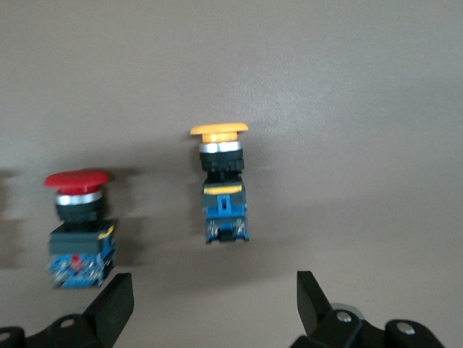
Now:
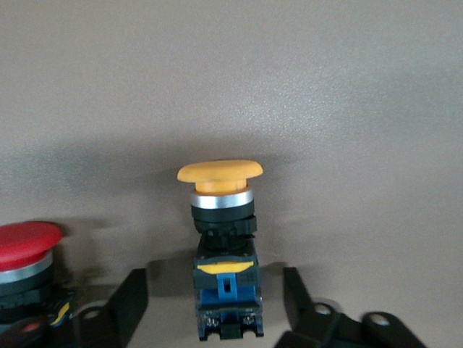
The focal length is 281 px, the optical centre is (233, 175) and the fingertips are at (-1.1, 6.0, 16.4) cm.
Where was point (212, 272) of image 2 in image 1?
[214, 193]
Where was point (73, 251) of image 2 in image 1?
[114, 193]
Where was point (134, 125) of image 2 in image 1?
[157, 99]
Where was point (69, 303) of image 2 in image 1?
[113, 226]
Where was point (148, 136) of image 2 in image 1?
[168, 108]
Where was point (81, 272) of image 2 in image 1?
[120, 207]
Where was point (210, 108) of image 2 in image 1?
[212, 88]
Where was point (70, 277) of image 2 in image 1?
[113, 210]
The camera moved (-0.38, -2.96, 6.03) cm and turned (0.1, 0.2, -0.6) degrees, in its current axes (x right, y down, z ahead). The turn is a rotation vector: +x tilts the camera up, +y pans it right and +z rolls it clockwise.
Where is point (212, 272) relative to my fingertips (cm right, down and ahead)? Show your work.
Same point in image 1: (214, 193)
Lens distortion: small
With the camera's turn undone = (214, 193) rotated by (-0.1, -0.2, 0.6) degrees = (213, 193)
Shift in y = 193 - 272 = -79 px
Pixels from centre = 193 - 175 = 18 px
Depth = (focal length * move down - pixels from centre * move ahead) / shift = (281 * (-2.96) - 18 * 6.03) / (-79) = (-831.76 - 108.54) / (-79) = -940.3 / (-79) = 11.9 cm
Right of the camera = (x - centre x) * depth / focal length = (212 - 233) * 11.9 / 281 = -0.9 cm
Down from the camera = (y - centre y) * depth / focal length = (272 - 175) * 11.9 / 281 = 4.1 cm
Offset = (right, down, depth) - fingertips = (-0.9, 4.1, 11.9) - (-1.1, 6.0, 16.4) = (0.2, -1.9, -4.5) cm
Would the fingertips close on that exact spot? no
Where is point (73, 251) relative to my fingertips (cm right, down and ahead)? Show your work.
Same point in image 1: (114, 193)
Lens distortion: small
With the camera's turn undone = (114, 193) rotated by (-0.1, -0.2, 0.6) degrees = (113, 192)
Shift in y = 192 - 251 = -59 px
Pixels from centre = 192 - 175 = 17 px
Depth = (focal length * move down - pixels from centre * move ahead) / shift = (281 * (-2.96) - 17 * 6.03) / (-59) = (-831.76 - 102.51) / (-59) = -934.27 / (-59) = 15.8 cm
Right of the camera: about -9.1 cm
Down from the camera: about 4.4 cm
Offset = (right, down, depth) - fingertips = (-9.1, 4.4, 15.8) - (-1.1, 6.0, 16.4) = (-8.0, -1.6, -0.6) cm
Would the fingertips close on that exact spot? no
